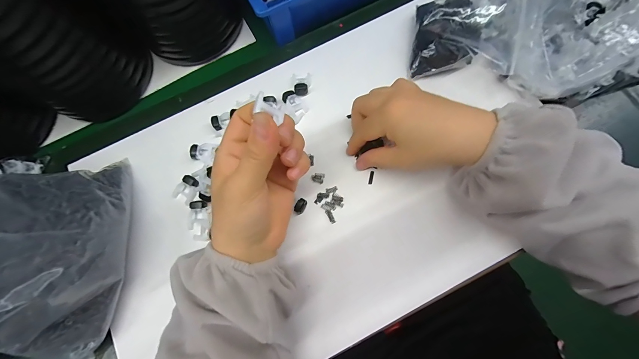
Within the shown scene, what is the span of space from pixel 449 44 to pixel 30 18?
0.393 m

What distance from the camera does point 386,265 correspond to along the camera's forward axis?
284 mm

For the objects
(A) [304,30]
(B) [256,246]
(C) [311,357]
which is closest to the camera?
(B) [256,246]

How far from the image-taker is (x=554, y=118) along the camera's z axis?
0.646 feet

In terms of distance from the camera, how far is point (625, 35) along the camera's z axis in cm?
25.2

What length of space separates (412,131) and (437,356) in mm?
328

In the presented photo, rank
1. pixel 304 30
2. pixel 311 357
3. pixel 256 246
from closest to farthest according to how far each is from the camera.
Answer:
pixel 256 246 → pixel 311 357 → pixel 304 30

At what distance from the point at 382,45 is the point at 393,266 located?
0.906 feet

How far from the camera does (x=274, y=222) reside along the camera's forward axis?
0.718ft

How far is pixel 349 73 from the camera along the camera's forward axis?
347mm

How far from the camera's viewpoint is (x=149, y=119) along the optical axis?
0.339 m

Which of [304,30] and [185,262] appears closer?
[185,262]

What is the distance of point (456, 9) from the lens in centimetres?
29.7

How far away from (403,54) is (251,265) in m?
0.300

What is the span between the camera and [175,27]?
31.5cm

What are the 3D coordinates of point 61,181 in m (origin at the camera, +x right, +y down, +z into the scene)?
(-0.240, 0.002, 0.256)

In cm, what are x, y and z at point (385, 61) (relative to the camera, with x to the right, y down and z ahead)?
(8.3, -14.8, 34.4)

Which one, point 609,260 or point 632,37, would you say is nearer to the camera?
point 609,260

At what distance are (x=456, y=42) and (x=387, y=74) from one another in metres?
0.079

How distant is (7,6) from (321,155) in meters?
0.294

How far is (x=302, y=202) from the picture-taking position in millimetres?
284

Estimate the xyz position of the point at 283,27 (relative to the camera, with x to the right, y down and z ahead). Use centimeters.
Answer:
(-4.3, -18.2, 32.9)

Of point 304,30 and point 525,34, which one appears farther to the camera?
point 304,30
